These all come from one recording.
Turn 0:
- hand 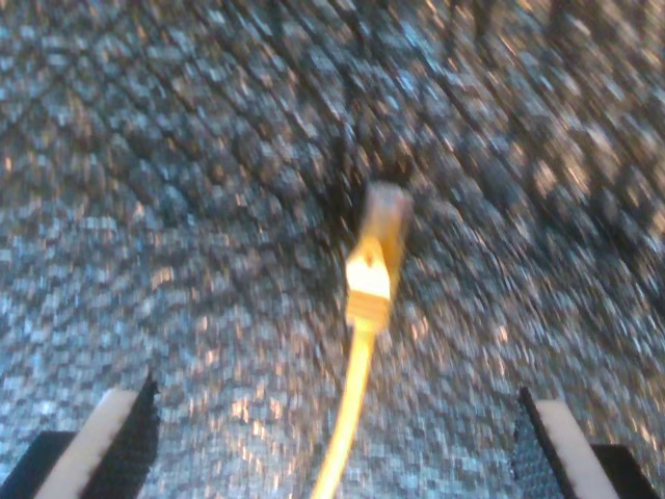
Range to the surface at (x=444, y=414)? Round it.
approximately 8 inches
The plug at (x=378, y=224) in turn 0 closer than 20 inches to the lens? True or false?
true
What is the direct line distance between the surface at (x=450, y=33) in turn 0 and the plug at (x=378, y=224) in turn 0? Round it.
approximately 2 inches
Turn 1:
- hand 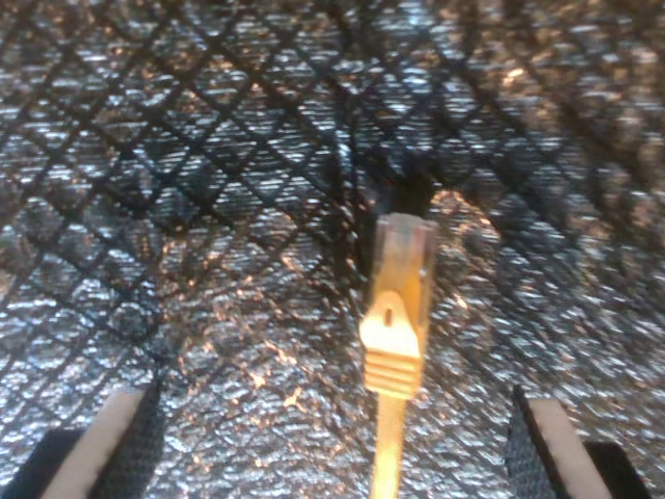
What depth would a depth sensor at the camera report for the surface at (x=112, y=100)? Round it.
approximately 4 inches
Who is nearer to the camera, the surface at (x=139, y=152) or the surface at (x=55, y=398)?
the surface at (x=139, y=152)
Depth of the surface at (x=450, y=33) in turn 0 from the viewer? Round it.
approximately 6 inches
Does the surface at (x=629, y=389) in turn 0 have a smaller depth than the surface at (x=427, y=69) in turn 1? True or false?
false
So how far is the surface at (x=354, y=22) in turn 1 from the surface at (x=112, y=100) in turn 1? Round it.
approximately 2 inches
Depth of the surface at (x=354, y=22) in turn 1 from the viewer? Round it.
approximately 4 inches
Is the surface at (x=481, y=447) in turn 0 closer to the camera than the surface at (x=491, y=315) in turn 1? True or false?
false
